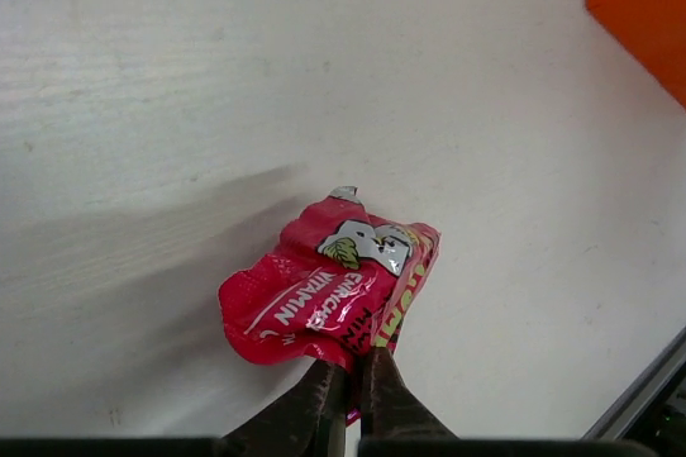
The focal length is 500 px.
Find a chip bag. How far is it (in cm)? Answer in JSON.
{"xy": [330, 294], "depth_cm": 12.7}
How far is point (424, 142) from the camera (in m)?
0.219
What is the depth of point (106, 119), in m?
0.136
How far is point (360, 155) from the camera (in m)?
0.197
